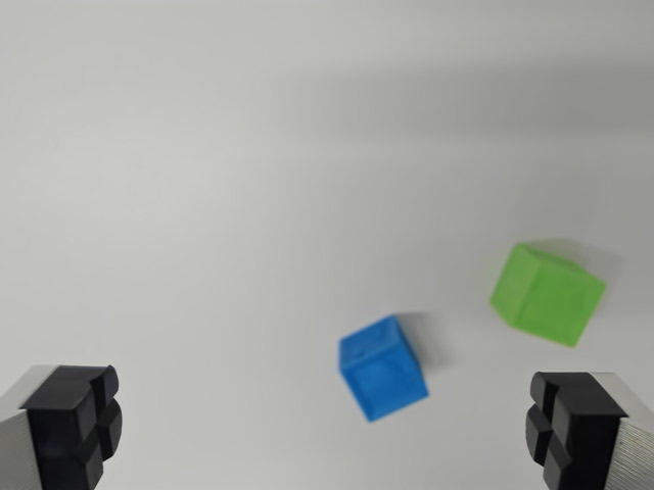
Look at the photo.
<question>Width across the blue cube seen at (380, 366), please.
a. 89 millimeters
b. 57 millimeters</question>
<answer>b. 57 millimeters</answer>
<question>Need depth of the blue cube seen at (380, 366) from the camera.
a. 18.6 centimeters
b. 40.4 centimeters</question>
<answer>b. 40.4 centimeters</answer>
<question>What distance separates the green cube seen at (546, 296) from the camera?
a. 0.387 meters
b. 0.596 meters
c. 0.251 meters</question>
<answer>a. 0.387 meters</answer>
